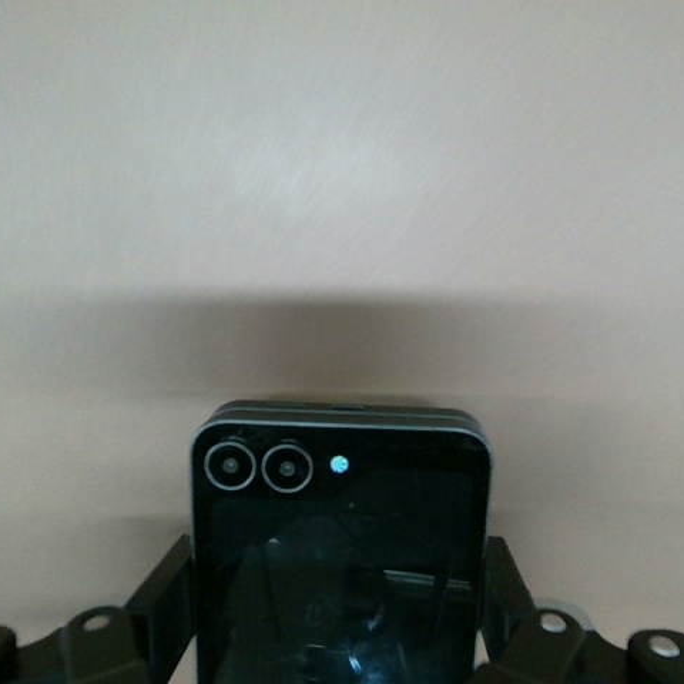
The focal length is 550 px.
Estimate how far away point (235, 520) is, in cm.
13.9
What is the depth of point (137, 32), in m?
0.150
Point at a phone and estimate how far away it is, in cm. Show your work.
Position in the image: (338, 516)
Opposite edges: (194, 542), (485, 542)
Size in the image = 485 - 194 = 291 px
True size: about 7.4 cm
Depth = focal length * true size / size in the image = 550 * 7.4 / 291 = 14.0 cm
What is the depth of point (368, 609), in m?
0.143
